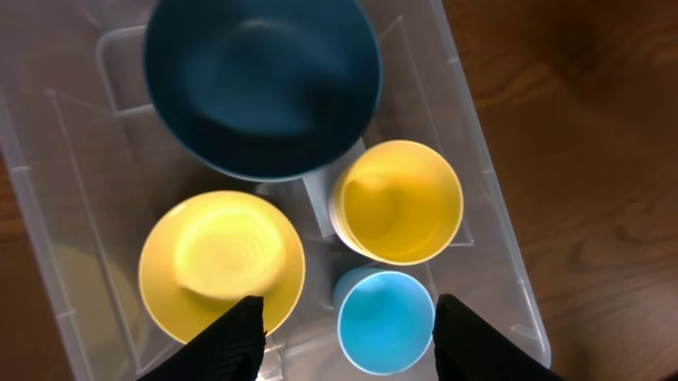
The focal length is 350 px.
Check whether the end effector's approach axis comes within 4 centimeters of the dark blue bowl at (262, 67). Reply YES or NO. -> NO
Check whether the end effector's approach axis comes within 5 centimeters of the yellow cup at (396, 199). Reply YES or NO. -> NO
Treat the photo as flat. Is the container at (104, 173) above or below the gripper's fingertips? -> The container at (104, 173) appears above the gripper's fingertips in the photo.
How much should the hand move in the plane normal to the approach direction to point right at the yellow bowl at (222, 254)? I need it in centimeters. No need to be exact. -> Move 10 centimeters left and 11 centimeters down.
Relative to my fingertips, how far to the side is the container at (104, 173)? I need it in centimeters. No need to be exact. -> 21 centimeters left, more or less.
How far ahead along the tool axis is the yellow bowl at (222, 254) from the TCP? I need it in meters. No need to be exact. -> About 0.18 meters, forward only.
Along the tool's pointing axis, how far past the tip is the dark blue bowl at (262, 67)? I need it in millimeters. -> That'd be 259 millimeters.
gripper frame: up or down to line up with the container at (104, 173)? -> To aim directly at the container at (104, 173), the end effector must shift, in its own frame, down.
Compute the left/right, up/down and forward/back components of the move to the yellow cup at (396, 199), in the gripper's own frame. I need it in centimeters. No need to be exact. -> It's 5 centimeters right, 6 centimeters down and 18 centimeters forward in the gripper's frame.
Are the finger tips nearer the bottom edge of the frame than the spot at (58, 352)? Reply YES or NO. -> NO.
